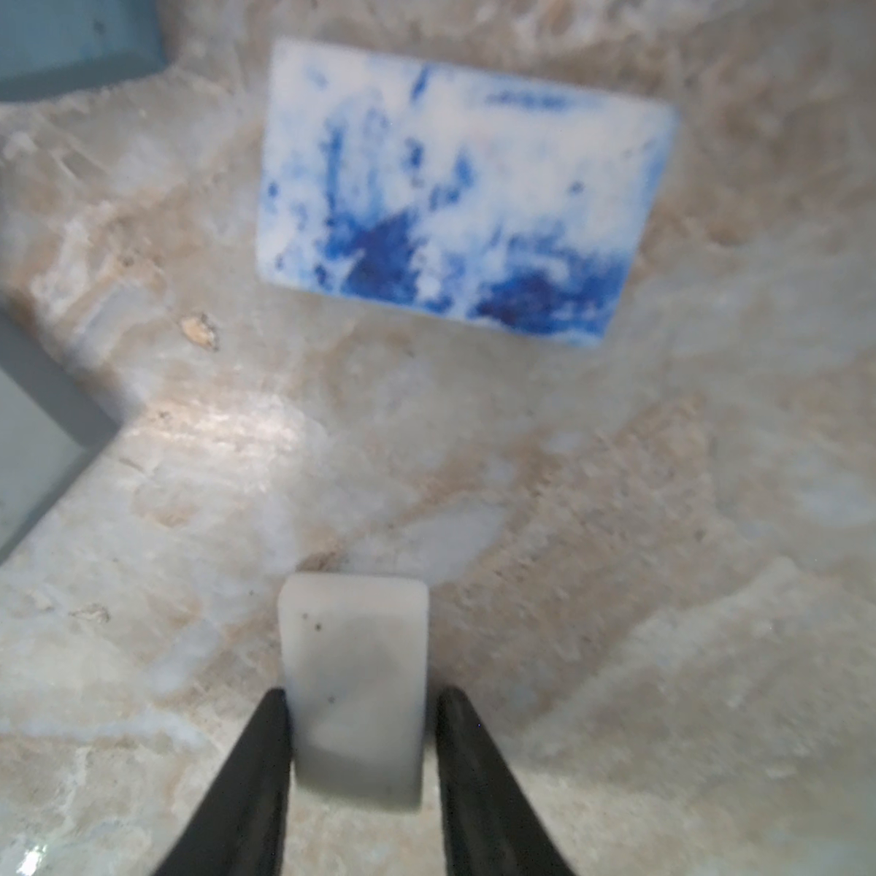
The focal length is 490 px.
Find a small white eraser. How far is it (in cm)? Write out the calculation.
Position in the image: (353, 622)
Edge pixels: (347, 797), (354, 575)
Span in the image = √((354 − 347)² + (797 − 575)²) = 222 px
Actual span ≈ 4.0 cm
Depth = focal length × actual span / span in the image = 490 × 4.0 / 222 = 8.8 cm
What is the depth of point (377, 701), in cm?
8.5
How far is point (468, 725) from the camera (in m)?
0.082
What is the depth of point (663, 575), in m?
0.080
